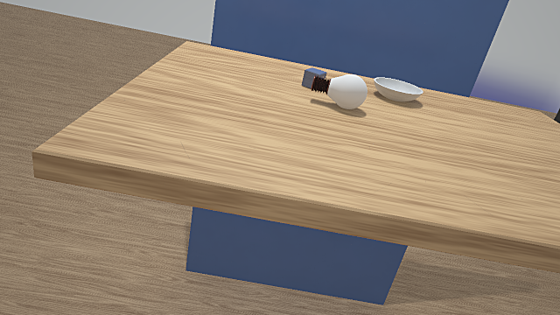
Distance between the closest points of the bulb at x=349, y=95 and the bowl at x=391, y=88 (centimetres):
8.7 centimeters
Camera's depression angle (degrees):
26°
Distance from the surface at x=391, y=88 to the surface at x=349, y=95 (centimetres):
20.6 centimeters
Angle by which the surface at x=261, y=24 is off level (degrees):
90°
